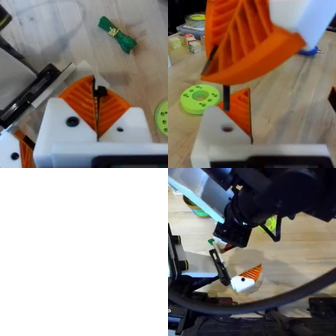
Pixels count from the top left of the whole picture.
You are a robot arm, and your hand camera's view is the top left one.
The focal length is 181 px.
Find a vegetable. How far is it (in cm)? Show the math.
Position in the image: (116, 34)
Opposite edges: (98, 21), (133, 48)
Size in pixels = sqrt((133 - 98)**2 + (48 - 21)**2) = 44 px
True size ~ 9.6 cm
Depth = focal length * true size / size in pixels = 181 * 9.6 / 44 = 39.5 cm
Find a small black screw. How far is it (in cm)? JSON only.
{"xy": [100, 93], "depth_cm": 17.9}
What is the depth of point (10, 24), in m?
0.40
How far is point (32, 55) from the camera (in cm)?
40.8
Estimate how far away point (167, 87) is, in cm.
43.3
